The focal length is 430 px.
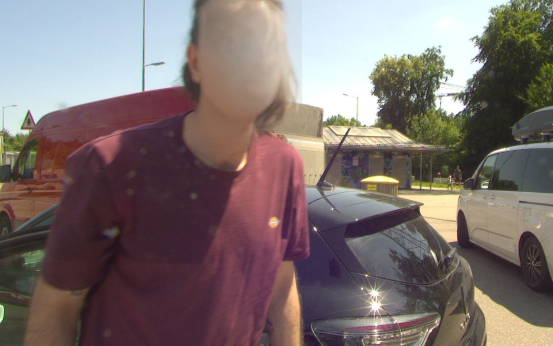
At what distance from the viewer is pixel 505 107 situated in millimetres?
47068

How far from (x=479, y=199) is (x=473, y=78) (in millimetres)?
52481

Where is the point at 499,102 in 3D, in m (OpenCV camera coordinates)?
(26.88, -8.14, 48.42)

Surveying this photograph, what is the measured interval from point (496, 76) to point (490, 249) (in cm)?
5023

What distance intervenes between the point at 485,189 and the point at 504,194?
1.17m

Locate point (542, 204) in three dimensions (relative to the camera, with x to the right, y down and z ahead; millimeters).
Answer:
(3265, 373, 4894)

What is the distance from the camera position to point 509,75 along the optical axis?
46.6 metres

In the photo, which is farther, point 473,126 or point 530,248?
point 473,126

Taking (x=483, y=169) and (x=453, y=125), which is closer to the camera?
(x=483, y=169)

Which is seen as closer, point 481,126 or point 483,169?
point 483,169

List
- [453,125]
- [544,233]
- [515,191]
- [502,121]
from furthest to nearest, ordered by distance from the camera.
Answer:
[453,125] > [502,121] > [515,191] > [544,233]

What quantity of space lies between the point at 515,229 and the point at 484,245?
139 centimetres

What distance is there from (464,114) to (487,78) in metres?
7.03

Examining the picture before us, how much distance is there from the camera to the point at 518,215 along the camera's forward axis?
5497 millimetres

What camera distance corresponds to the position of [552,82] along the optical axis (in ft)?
97.6

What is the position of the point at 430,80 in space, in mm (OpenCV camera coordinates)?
(22964, -13136, 60999)

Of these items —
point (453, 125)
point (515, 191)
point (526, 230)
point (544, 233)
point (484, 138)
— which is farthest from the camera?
point (453, 125)

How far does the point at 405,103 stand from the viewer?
6318 cm

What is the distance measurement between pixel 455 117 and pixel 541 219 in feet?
174

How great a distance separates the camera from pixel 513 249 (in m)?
5.76

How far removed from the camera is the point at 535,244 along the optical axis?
503 cm

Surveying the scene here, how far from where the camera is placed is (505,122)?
150 ft

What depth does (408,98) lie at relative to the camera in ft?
202
